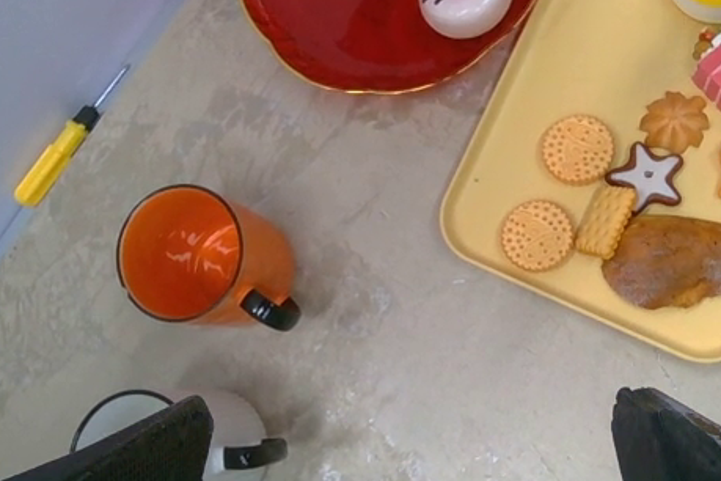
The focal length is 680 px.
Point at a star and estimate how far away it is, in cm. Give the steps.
Pixel: (649, 170)
Edge pixels: (628, 159), (677, 203)
Size in pixels = √((677 - 628)² + (203 - 159)²) = 66 px
Actual size ≈ 4.3 cm
Depth = focal length × actual size / size in pixels = 680 × 4.3 / 66 = 44.3 cm
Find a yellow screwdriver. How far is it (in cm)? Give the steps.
Pixel: (47, 167)
Edge pixels: (22, 203), (125, 65)
Size in pixels = √((125 - 22)² + (203 - 65)²) = 172 px
Actual size ≈ 14.2 cm
Depth = focal length × actual size / size in pixels = 680 × 14.2 / 172 = 56.1 cm
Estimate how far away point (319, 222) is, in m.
0.50
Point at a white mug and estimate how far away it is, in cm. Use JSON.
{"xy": [245, 450], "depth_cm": 39.7}
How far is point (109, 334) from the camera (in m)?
0.52
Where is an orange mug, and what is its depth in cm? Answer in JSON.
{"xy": [204, 260], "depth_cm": 47.9}
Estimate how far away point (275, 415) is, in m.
0.48
